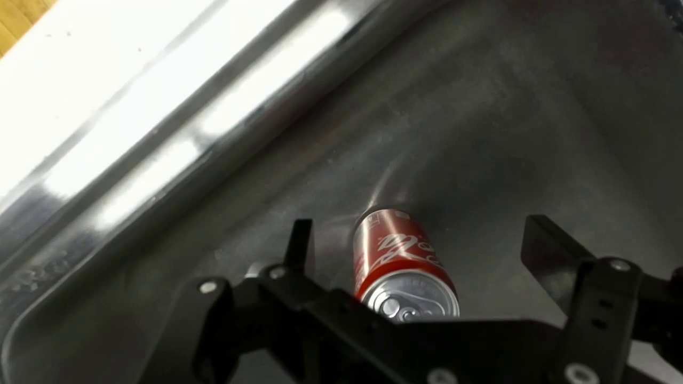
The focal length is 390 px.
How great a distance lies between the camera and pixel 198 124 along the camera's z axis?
139 mm

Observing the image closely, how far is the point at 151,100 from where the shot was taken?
0.445 ft

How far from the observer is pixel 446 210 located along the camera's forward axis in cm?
30.2

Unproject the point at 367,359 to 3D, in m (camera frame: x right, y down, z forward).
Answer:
(0.004, 0.033, 0.077)

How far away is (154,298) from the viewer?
10.71 inches

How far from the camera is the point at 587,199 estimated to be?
0.295 metres

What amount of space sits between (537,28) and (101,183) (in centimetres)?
24.8

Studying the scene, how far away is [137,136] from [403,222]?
0.585ft

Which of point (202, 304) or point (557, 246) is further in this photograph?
point (557, 246)

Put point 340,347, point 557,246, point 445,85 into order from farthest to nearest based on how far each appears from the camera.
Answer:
point 445,85, point 557,246, point 340,347

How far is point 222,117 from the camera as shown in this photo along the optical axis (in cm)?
13.8

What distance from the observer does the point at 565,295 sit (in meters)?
0.131

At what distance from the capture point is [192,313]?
0.098m

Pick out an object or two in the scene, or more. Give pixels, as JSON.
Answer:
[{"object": "can", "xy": [397, 245]}]

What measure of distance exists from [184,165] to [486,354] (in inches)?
4.54

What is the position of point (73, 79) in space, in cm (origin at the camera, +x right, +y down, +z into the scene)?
(-9.5, -4.0, 13.7)

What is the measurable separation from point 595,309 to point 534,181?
0.223 metres

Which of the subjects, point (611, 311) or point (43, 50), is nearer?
point (611, 311)
